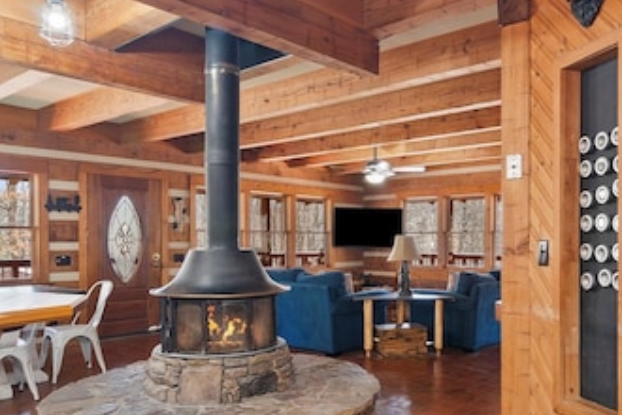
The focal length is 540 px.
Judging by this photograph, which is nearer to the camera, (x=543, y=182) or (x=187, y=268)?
(x=543, y=182)

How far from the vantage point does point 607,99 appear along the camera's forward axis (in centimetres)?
205

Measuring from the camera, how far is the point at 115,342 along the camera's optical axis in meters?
6.92

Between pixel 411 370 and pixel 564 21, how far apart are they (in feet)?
12.3

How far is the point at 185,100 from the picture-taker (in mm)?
4602

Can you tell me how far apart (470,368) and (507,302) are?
115 inches

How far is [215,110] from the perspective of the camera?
358cm

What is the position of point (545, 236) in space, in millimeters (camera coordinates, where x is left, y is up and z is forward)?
(-1028, -127, 2245)

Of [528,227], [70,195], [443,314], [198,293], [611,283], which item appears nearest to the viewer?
[611,283]

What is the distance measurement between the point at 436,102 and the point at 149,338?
185 inches

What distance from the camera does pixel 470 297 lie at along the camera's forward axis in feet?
18.9

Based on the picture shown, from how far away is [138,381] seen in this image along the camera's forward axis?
364 centimetres

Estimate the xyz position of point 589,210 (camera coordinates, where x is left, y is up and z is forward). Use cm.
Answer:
(-116, -1, 212)

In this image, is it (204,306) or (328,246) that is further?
(328,246)

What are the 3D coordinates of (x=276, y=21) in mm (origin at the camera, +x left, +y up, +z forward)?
(154, 943, 2865)

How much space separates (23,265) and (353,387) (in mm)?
5012

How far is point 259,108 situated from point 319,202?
5202 millimetres

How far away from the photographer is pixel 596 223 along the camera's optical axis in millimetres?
2064

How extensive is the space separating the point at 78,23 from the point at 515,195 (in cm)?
295

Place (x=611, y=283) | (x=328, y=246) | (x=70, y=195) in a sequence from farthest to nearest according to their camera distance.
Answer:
(x=328, y=246), (x=70, y=195), (x=611, y=283)

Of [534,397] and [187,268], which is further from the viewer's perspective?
[187,268]

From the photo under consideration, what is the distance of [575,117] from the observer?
7.20 ft

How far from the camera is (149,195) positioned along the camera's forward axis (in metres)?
7.65
